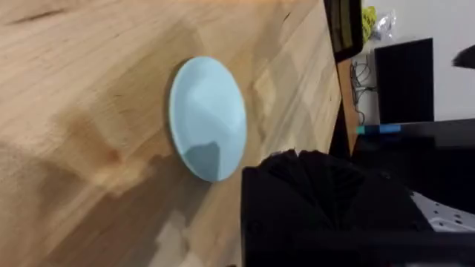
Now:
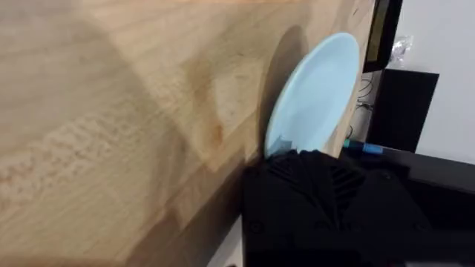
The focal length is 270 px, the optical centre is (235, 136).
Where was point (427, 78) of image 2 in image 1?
[421, 45]
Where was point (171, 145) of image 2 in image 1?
[58, 174]
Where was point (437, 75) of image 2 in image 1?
[430, 40]
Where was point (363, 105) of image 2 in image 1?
[367, 89]
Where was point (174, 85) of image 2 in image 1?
[47, 134]
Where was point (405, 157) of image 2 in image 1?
[427, 128]
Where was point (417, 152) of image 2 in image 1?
[437, 119]
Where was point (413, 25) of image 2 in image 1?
[390, 0]
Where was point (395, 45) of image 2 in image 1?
[380, 23]
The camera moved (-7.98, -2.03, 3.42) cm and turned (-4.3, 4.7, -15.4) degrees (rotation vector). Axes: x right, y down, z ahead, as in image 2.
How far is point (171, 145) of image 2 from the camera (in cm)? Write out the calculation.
Same point in image 1: (58, 174)
Lens distortion: small
Without the rotation = (58, 174) rotated by (4.3, -4.7, 15.4) degrees = (24, 101)
Parallax in x = 24 - 171 = -147 px
Pixels from centre = 24 - 235 = -211 px
Depth = (focal length · move right - pixels from centre · move ahead) / parallax = (270 · (-7.98) - (-211) · 3.42) / (-147) = (-2154.6 - (-721.62)) / (-147) = -1432.98 / (-147) = 9.7 cm
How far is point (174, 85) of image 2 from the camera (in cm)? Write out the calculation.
Same point in image 1: (47, 134)
Lens distortion: small
Without the rotation = (47, 134) rotated by (4.3, -4.7, 15.4) degrees = (21, 56)
Parallax in x = 21 - 174 = -153 px
Pixels from centre = 21 - 235 = -214 px
Depth = (focal length · move right - pixels from centre · move ahead) / parallax = (270 · (-7.98) - (-214) · 3.42) / (-153) = (-2154.6 - (-731.88)) / (-153) = -1422.72 / (-153) = 9.3 cm
